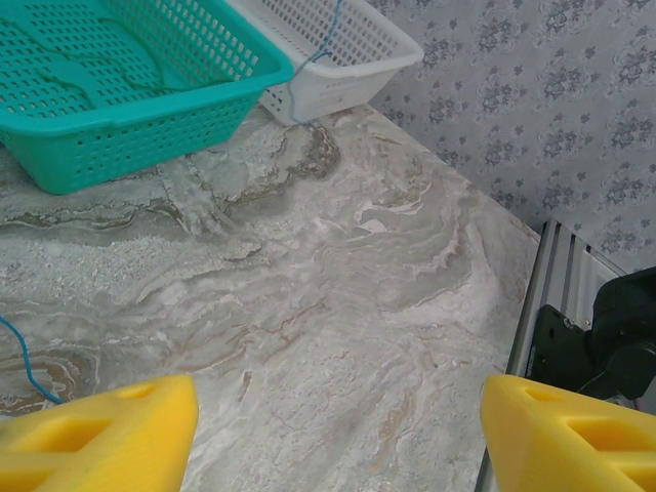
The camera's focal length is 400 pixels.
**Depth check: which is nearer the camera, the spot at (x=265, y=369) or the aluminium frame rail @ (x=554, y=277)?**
the spot at (x=265, y=369)

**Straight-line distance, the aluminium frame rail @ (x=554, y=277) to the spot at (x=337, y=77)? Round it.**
about 39 cm

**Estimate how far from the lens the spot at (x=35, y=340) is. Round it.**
about 26 cm

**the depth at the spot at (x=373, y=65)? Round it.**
about 46 cm

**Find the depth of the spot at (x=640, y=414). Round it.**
about 7 cm

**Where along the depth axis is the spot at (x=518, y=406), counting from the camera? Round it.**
about 8 cm

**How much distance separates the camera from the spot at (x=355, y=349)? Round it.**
about 35 cm

